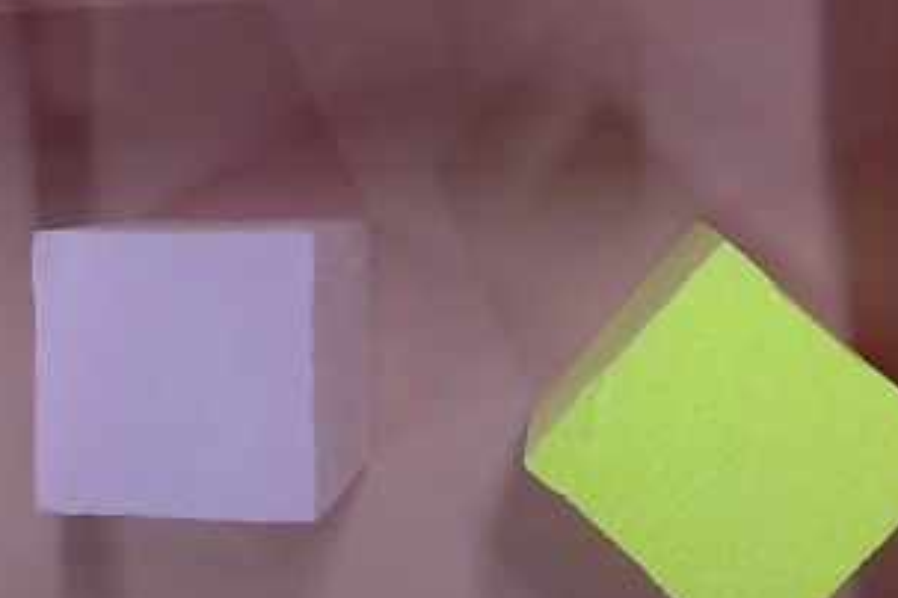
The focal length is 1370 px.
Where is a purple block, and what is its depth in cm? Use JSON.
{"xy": [205, 362], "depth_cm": 28.7}
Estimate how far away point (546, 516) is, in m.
0.337
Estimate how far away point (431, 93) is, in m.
0.337
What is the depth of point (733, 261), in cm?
26.7
